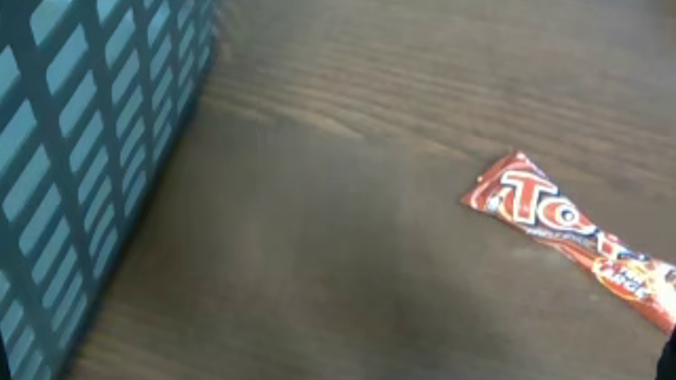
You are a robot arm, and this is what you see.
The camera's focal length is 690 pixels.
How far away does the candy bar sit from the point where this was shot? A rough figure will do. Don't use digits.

forty centimetres

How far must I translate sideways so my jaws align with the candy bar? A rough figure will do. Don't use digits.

seventeen centimetres right

